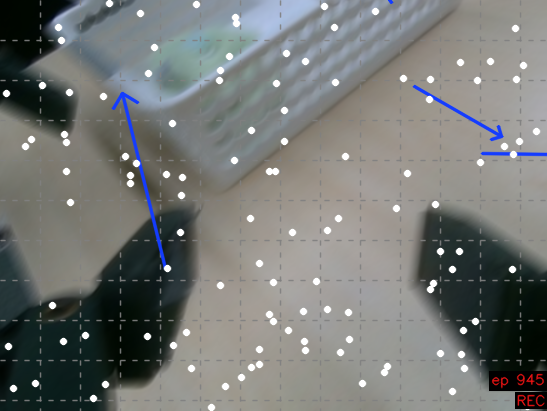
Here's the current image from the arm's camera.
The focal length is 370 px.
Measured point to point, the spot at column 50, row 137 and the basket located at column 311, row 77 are 261 mm apart.
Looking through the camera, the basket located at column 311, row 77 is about 248 mm away.
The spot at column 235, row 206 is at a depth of 244 mm.
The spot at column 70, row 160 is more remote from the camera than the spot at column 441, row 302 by 230 mm.
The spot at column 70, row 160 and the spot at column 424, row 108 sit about 289 mm from each other.
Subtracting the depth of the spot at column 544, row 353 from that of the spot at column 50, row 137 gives 283 mm.
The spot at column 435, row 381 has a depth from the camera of 158 mm.
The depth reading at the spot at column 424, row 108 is 256 mm.
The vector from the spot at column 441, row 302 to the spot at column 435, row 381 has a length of 89 mm.
